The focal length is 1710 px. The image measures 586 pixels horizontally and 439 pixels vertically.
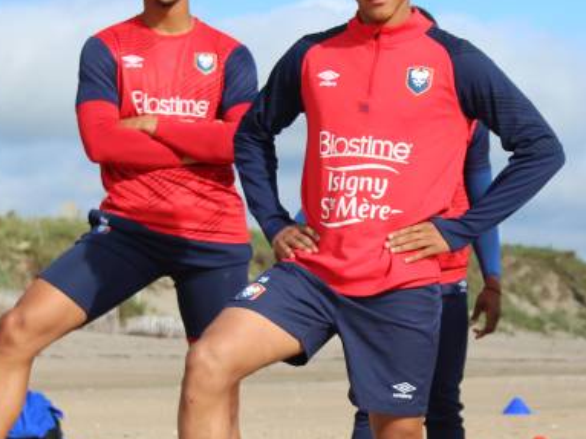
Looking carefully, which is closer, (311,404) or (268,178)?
(268,178)

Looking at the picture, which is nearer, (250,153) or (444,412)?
(250,153)

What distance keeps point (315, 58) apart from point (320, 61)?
0.11 ft

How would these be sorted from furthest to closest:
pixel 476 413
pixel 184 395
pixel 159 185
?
pixel 476 413 > pixel 159 185 > pixel 184 395

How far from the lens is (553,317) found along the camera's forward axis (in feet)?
132

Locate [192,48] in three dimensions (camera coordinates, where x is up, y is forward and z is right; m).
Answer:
(0.74, 7.47, -0.44)

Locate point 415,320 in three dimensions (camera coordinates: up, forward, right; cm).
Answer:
(-36, 614, 44)

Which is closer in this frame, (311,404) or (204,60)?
(204,60)

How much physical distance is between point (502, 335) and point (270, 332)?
98.0ft

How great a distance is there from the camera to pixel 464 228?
6.22m

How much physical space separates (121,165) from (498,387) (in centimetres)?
1683

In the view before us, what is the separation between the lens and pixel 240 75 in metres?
7.46

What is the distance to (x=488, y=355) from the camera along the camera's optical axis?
1256 inches

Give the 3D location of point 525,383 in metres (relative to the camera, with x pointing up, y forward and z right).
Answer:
(-2.40, 24.89, 3.41)

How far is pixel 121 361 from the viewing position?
26.1 metres

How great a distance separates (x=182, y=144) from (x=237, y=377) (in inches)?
55.8

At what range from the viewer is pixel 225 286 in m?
7.37

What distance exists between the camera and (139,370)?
24.8m

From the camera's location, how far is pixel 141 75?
7.38 meters

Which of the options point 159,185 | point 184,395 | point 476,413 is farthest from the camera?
point 476,413

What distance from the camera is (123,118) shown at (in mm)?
7388

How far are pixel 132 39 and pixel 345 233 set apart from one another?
1779 millimetres

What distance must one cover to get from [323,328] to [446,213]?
660 mm
